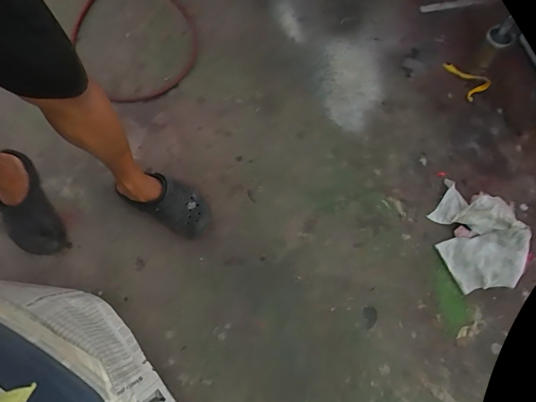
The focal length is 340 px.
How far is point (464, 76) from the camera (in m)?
0.99
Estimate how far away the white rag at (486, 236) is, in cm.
83.3
